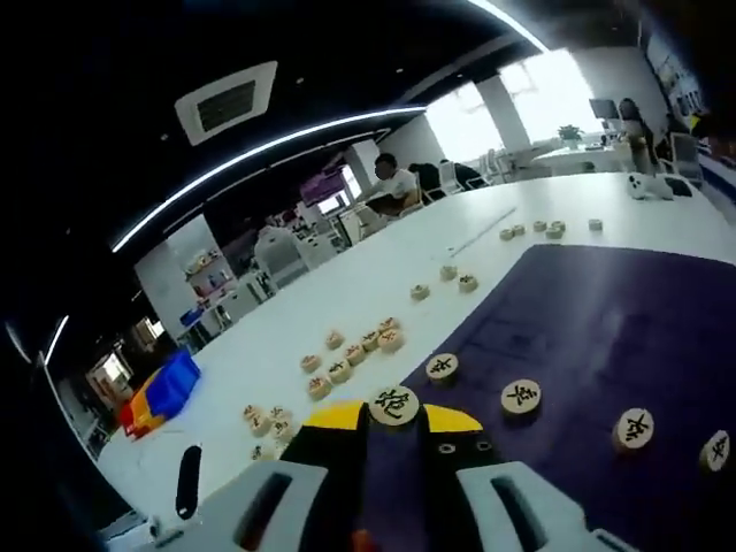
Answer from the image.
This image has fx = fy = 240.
point (360, 139) camera distance (metres): 5.470
point (496, 145) depth value (metres): 3.870
farther item, point (213, 435) vs point (193, 358): point (193, 358)
3D distance between point (503, 186) and point (315, 200) (metres): 2.641
distance camera to point (208, 372) (metres): 0.449
lens-to-point (315, 200) distance (metres): 2.934
depth reading for point (503, 186) (metres): 0.852
